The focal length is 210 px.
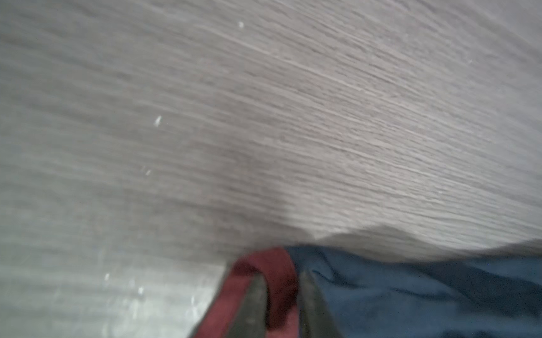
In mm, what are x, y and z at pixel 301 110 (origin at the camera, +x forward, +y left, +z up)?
(107, -16, 28)

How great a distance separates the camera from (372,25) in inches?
4.32

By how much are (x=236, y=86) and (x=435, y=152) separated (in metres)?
0.12

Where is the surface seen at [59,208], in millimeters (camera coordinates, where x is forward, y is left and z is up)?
(91, 87, -15)

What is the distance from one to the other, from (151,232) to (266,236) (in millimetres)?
53

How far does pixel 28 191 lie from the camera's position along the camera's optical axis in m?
0.09

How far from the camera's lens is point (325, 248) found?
0.12 meters

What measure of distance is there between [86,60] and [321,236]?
0.426 ft

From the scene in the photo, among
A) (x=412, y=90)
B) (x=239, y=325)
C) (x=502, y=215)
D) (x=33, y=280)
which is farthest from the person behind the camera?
(x=502, y=215)

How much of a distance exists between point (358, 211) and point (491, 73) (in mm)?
121

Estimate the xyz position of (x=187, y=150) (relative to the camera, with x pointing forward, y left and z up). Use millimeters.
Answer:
(98, 38, 8)

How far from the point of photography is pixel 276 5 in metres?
0.10

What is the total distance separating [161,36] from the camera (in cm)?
9.2

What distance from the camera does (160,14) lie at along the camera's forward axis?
91 millimetres

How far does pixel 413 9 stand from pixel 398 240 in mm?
125

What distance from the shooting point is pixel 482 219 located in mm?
137

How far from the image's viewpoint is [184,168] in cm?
9.9

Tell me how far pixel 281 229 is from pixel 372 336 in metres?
0.08

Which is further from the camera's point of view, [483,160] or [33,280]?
[483,160]

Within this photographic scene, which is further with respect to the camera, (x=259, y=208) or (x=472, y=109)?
(x=472, y=109)

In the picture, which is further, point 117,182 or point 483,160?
point 483,160

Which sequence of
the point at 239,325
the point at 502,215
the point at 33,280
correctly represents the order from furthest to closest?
1. the point at 502,215
2. the point at 33,280
3. the point at 239,325

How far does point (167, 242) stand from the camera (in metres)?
0.10
